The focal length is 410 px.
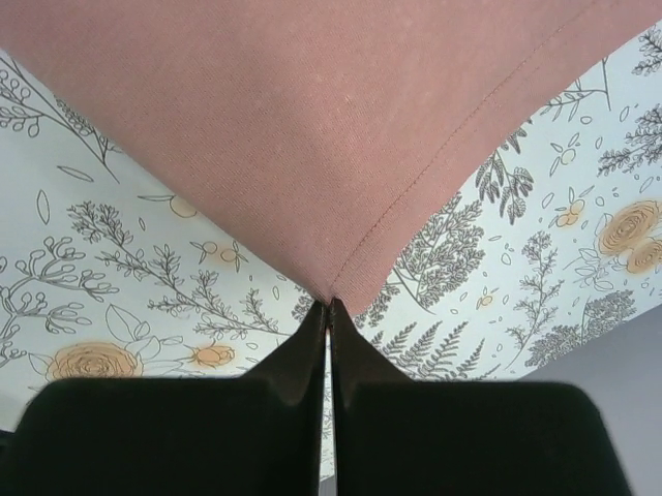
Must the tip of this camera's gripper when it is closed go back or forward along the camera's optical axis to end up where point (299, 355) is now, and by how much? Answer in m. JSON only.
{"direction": "back", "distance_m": 0.059}

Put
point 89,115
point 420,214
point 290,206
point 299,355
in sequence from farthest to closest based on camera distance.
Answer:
point 420,214, point 290,206, point 89,115, point 299,355

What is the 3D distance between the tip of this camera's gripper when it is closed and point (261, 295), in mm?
57

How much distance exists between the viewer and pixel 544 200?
0.206 metres

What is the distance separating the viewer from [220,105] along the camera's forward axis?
133 mm

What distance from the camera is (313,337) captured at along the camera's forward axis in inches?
4.05

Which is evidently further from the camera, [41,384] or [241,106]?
[41,384]

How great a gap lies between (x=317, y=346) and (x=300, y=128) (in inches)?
3.20

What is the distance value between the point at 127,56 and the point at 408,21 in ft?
0.290

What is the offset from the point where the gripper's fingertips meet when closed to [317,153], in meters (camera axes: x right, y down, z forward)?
(-0.004, -0.056, 0.001)

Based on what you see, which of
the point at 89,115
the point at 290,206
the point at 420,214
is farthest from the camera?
the point at 420,214

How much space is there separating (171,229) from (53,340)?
8.0cm

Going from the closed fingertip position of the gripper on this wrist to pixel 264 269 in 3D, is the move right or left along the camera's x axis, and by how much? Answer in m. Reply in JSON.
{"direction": "left", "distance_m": 0.029}

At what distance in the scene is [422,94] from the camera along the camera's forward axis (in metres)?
0.151

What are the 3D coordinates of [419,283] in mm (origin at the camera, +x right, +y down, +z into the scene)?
(48, 17, 221)

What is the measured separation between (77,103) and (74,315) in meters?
0.096

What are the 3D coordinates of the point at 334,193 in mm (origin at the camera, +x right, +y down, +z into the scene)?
(1, -23, 162)

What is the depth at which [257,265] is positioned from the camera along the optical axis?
184 mm

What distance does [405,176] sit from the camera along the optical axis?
17.0cm

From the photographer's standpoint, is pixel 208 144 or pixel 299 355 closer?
pixel 299 355

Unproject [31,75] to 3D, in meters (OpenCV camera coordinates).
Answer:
(-0.089, -0.052, 0.119)

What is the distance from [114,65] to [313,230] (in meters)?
0.089

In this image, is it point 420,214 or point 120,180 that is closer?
point 120,180

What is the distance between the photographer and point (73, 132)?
0.131 meters

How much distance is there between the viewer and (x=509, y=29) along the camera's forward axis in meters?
0.145

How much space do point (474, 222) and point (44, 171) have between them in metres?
0.182

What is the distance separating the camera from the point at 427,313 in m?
0.239
